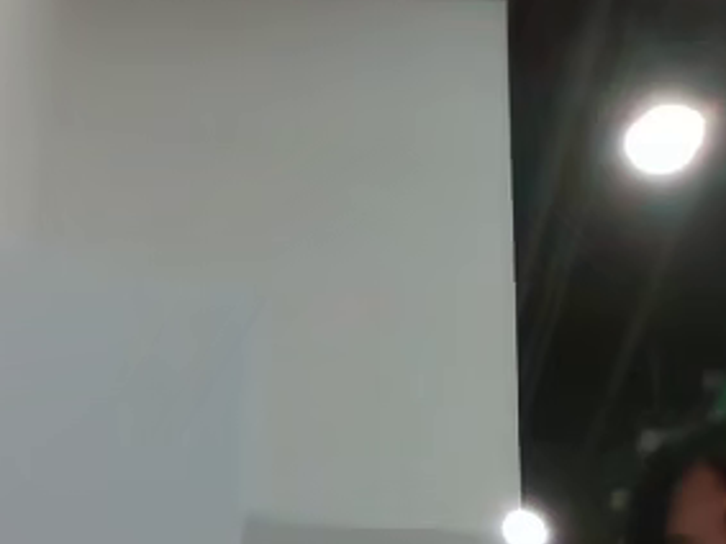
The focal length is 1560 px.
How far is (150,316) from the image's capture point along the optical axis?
1.052 meters

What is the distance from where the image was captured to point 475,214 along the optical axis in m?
2.372

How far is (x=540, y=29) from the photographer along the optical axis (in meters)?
4.021

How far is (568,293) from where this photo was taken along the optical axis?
4.572 m

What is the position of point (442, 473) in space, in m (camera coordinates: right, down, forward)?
(0.107, 0.272, 2.093)

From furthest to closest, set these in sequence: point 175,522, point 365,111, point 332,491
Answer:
point 365,111
point 332,491
point 175,522

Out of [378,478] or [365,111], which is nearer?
[378,478]

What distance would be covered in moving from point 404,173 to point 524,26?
170.4cm

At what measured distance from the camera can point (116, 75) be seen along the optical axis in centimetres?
250.4

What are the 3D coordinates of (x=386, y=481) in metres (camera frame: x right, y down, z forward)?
(0.031, 0.281, 2.084)

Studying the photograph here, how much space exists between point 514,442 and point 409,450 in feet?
0.476

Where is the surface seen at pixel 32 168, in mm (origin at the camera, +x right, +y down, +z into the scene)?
(-486, -151, 2351)

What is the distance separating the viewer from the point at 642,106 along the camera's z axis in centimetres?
413.4

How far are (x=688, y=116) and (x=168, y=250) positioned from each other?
1861 mm

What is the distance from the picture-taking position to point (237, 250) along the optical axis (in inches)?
90.91

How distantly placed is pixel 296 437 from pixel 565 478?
3.122m

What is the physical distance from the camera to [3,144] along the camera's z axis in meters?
2.186

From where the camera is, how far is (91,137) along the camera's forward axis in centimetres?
242.2

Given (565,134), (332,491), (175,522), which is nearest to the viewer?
(175,522)

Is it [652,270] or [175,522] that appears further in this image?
[652,270]

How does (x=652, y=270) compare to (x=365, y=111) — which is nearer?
(x=365, y=111)

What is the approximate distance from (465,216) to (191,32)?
561mm

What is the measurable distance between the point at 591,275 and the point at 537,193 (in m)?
0.360
